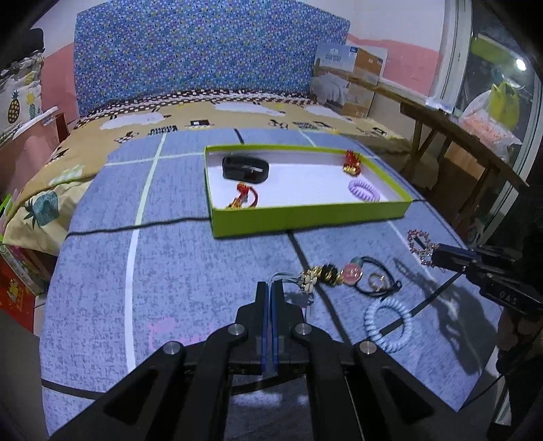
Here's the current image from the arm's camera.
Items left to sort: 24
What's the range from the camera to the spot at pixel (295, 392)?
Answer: 4.2 inches from the camera.
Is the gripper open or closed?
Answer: The gripper looks closed, with its two dark fingers together.
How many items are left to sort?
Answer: 24 items
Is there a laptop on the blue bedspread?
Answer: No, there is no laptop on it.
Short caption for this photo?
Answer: Hair accessories on a bed
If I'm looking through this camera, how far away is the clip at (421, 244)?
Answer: Estimated at 6.9 inches.
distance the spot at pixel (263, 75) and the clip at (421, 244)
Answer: About 59.0 inches, straight-line.
